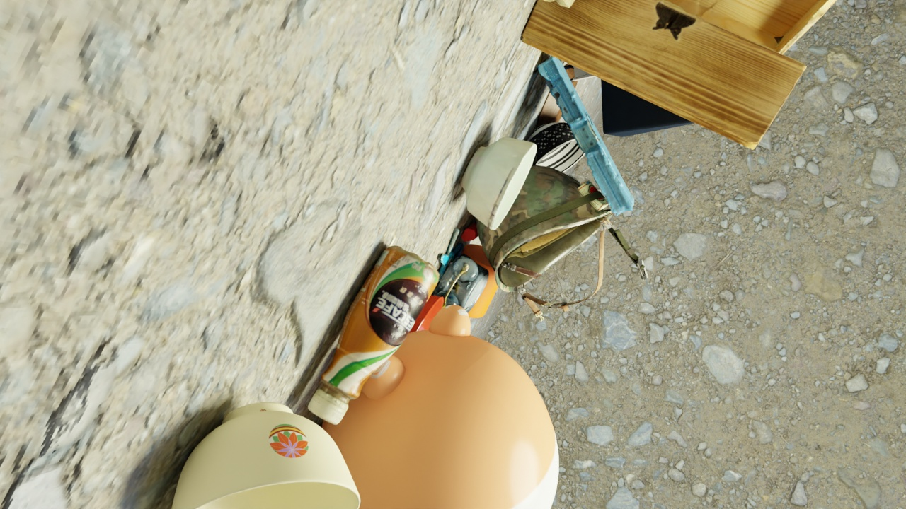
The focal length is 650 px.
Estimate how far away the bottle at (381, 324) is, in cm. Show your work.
Edge pixels: (417, 255), (323, 419)
Real size ≈ 17.2 cm
Size in pixels = √((417 − 323)² + (419 − 255)²) = 189 px
Distance from the camera = focal length × real size / size in pixels = 650 × 17.2 / 189 = 59.2 cm
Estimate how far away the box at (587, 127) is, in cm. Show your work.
Edge pixels: (546, 60), (625, 212)
Real size ≈ 24.8 cm
Size in pixels = √((625 − 546)² + (212 − 60)²) = 171 px
Distance from the camera = focal length × real size / size in pixels = 650 × 24.8 / 171 = 94.3 cm
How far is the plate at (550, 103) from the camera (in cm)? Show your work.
Edge pixels: (568, 63), (540, 126)
Real size ≈ 12.1 cm
Size in pixels = √((568 − 540)² + (126 − 63)²) = 69 px
Distance from the camera = focal length × real size / size in pixels = 650 × 12.1 / 69 = 114.0 cm
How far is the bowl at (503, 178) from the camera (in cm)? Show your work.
Edge pixels: (527, 141), (485, 226)
Real size ≈ 11.6 cm
Size in pixels = √((527 − 485)² + (226 − 141)²) = 95 px
Distance from the camera = focal length × real size / size in pixels = 650 × 11.6 / 95 = 79.4 cm
